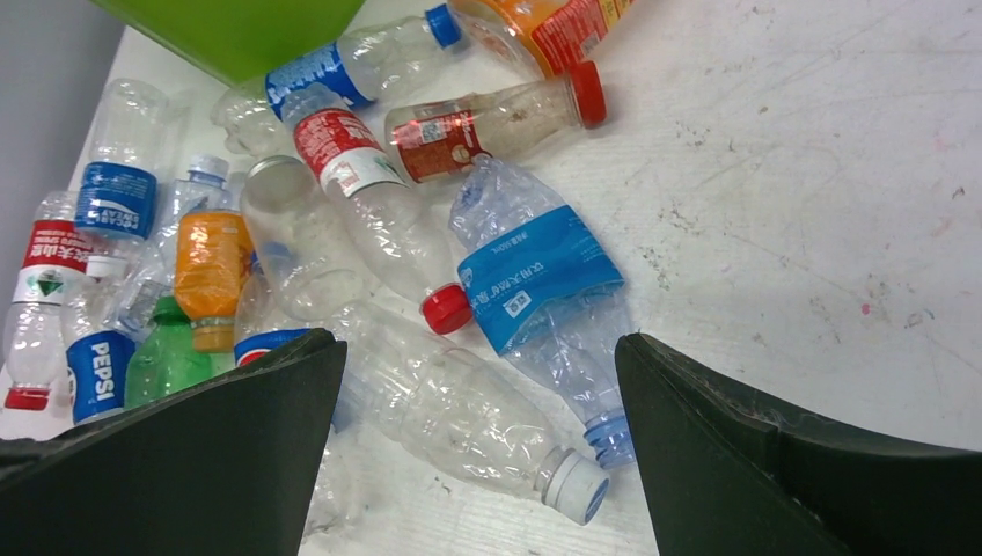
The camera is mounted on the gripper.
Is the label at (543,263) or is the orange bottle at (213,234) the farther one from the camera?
the orange bottle

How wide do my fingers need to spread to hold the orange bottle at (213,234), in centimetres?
5.4 centimetres

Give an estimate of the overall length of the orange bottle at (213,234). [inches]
4.6 inches

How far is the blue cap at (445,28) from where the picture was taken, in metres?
0.393 metres

